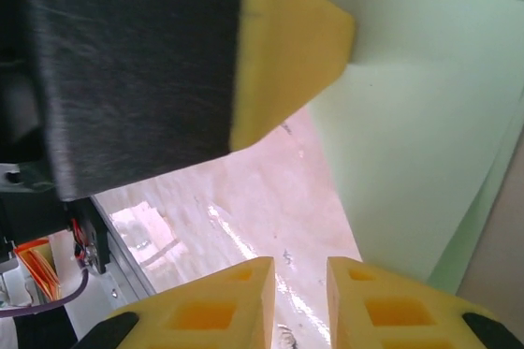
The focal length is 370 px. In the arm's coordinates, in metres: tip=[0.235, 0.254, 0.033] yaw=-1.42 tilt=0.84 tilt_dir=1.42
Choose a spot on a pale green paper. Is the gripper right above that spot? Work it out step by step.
Pale green paper: pixel (413, 122)
Going straight down, the gripper lands at: (355, 243)
Gap right in the picture ≈ 0.017 m
Gap up in the picture ≈ 0.038 m
Picture right, in the arm's axes = (cos(yaw), sin(yaw)) = (cos(-1.42), sin(-1.42)) = (0.150, -0.989)
Picture up, in the arm's axes = (-sin(yaw), cos(yaw)) = (0.989, 0.150)
Move = gap right * picture right + gap up * picture up = 0.017 * (0.150, -0.989) + 0.038 * (0.989, 0.150) = (0.040, -0.011) m
Goal = tip + move = (0.235, 0.254) + (0.040, -0.011) = (0.275, 0.243) m
Distance to move = sqrt(0.040^2 + (-0.011)^2) = 0.041 m
Lined up (within 0.02 m)? 0.041 >= 0.02, so no
